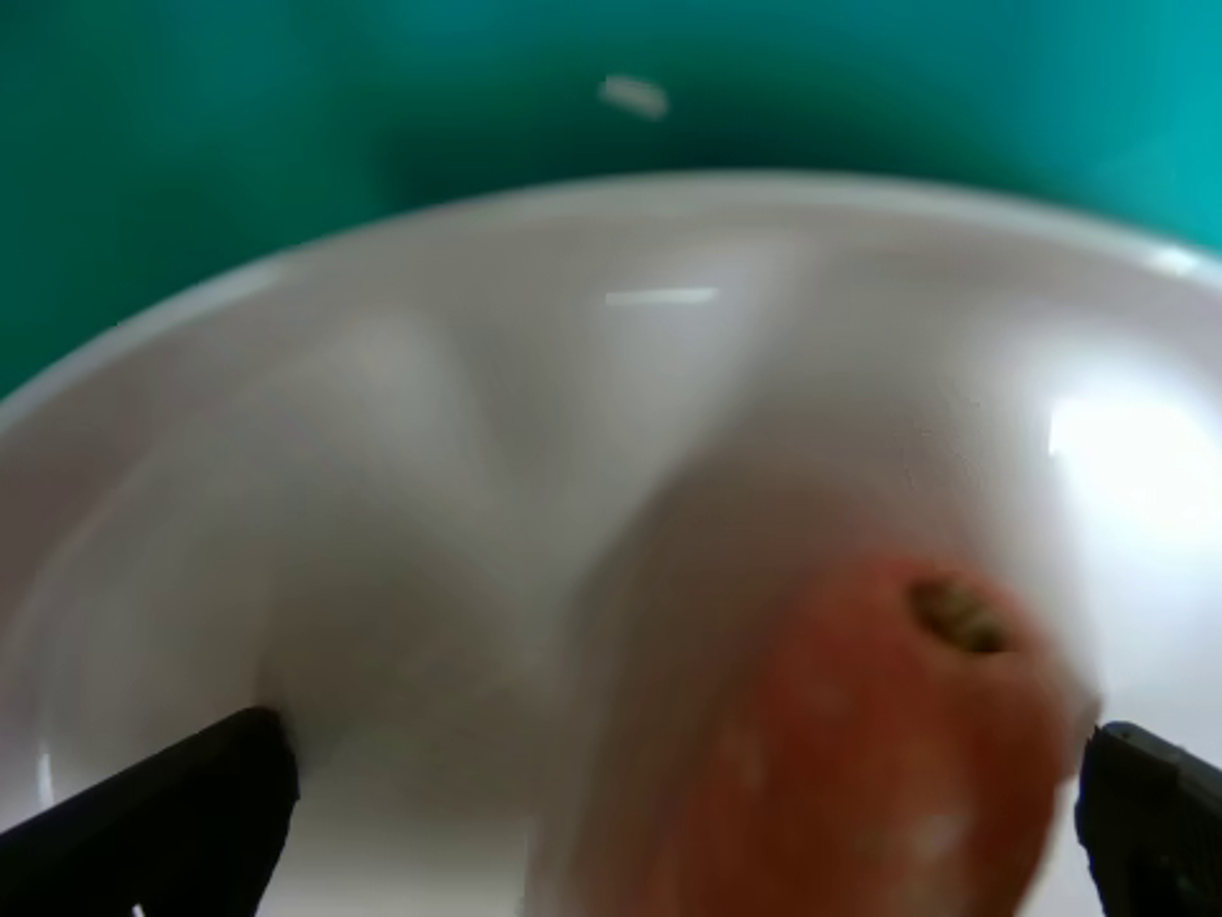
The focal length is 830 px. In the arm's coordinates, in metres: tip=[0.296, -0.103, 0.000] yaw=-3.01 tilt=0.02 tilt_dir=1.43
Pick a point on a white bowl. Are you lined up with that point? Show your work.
White bowl: pixel (418, 495)
Spot straight below the gripper: (682, 747)
Error right in the picture ~ -0.026 m
Error up in the picture ~ 0.034 m
Picture right, in the arm's axes = (cos(yaw), sin(yaw)) = (cos(-3.01), sin(-3.01)) = (-0.991, -0.131)
Picture up, in the arm's axes = (-sin(yaw), cos(yaw)) = (0.131, -0.991)
Move = error right * picture right + error up * picture up = -0.026 * (-0.991, -0.131) + 0.034 * (0.131, -0.991) = (0.030, -0.030) m
New position = tip + move = (0.296, -0.103) + (0.030, -0.030) = (0.326, -0.133) m
Distance to move = sqrt(0.030**2 + (-0.030)**2) = 0.042 m
Lined up (within 0.02 m)? 0.042 >= 0.02, so no
